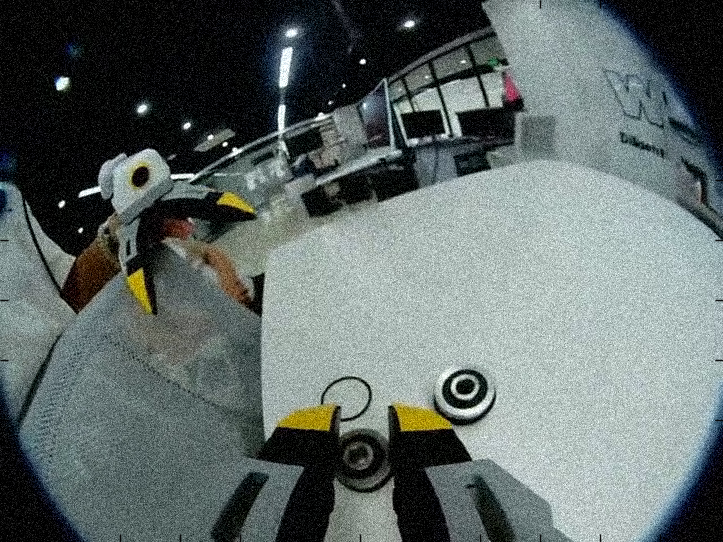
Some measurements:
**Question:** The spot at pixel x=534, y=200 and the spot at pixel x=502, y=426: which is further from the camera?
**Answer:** the spot at pixel x=534, y=200

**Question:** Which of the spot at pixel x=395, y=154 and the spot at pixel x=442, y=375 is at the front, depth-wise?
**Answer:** Closer: the spot at pixel x=442, y=375

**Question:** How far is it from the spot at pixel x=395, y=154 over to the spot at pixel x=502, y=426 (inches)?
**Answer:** Close to 26.3 inches.

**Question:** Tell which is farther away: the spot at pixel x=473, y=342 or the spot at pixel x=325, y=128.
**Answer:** My answer is the spot at pixel x=325, y=128.

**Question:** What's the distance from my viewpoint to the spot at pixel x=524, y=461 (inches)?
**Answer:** It's about 3.7 inches away.

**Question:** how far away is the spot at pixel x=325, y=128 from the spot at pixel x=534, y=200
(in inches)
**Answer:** Somewhere around 208.6 inches.

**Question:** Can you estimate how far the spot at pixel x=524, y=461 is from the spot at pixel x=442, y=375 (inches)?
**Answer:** Around 3.5 inches, point to point.

